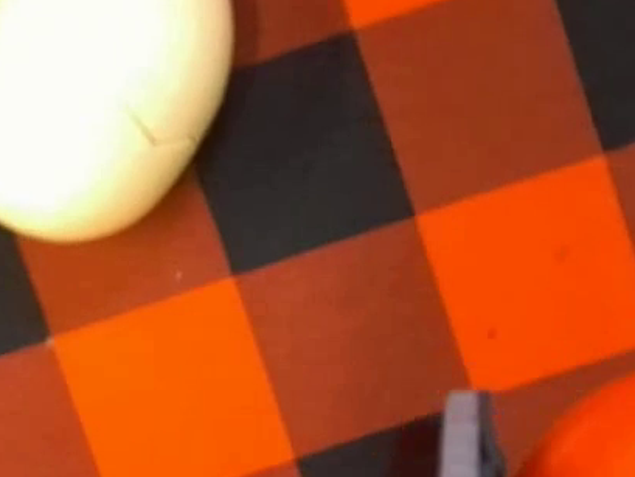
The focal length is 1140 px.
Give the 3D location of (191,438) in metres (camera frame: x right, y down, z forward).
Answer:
(-0.026, 0.043, 0.247)

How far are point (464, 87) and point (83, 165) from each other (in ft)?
0.259

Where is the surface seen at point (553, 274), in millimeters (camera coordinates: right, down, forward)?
(49, 7, 235)

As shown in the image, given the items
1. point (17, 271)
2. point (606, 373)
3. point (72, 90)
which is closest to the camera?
point (72, 90)

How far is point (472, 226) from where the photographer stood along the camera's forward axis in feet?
0.781

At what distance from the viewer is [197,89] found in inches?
8.72

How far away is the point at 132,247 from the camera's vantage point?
0.250 m

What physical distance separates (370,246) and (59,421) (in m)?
0.076

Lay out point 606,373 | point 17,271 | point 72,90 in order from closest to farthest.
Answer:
point 72,90
point 606,373
point 17,271

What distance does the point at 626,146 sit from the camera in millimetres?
233

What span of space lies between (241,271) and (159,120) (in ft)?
0.145

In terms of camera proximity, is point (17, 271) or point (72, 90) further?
point (17, 271)

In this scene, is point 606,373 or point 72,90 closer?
point 72,90

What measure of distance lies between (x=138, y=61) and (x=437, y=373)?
0.282 ft

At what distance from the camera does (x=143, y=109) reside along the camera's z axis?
21.3cm

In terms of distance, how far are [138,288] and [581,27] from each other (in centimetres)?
10.8

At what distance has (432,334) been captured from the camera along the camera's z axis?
23.9 cm

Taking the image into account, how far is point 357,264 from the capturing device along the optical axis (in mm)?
243

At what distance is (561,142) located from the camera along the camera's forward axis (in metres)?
0.235

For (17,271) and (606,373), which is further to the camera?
(17,271)

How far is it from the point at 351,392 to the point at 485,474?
0.104m

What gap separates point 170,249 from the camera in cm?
24.9

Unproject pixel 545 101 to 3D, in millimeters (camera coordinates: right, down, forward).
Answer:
(48, -28, 236)
